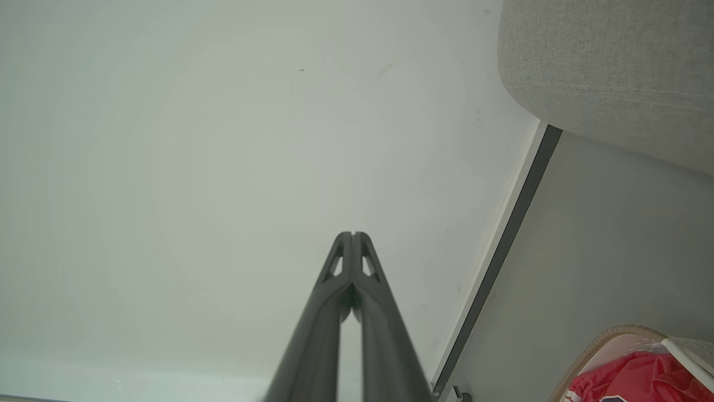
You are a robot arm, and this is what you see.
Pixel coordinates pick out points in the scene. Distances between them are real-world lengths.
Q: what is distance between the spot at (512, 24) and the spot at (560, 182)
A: 469 mm
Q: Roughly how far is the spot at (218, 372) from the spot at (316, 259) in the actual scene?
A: 633 mm
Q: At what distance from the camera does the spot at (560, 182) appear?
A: 613 mm
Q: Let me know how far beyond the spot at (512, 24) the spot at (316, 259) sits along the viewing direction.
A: 473 mm
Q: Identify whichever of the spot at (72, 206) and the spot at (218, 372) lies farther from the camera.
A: the spot at (218, 372)
